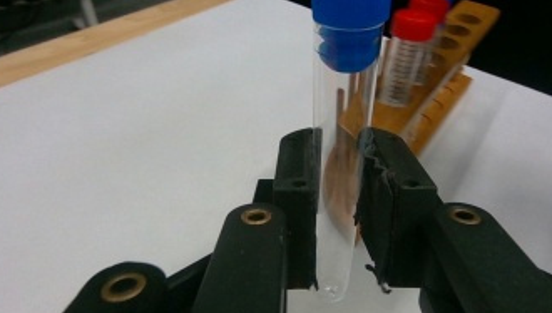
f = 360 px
Farther one, the blue-capped tube at x=340, y=126 or the surface at x=206, y=79? Answer in a sentence.
That's the surface at x=206, y=79.
Determine whether the surface at x=497, y=206 or the surface at x=305, y=280 is closer to the camera. Answer in a sentence.
The surface at x=305, y=280 is closer to the camera.
In this image, which is closer: the surface at x=35, y=292 or the surface at x=153, y=218? Answer in a sentence.
It's the surface at x=35, y=292.
Checking: how far is the surface at x=322, y=128 from my camera right now? Answer in a sentence.
The depth is 7.5 cm.
Give me the range from the camera to the surface at x=352, y=133. Tell me briefly.
Looks like 7.3 cm.
What is the direct line distance between the blue-capped tube at x=340, y=126 and the surface at x=497, y=206? Tell me briefly.
About 24.5 cm.
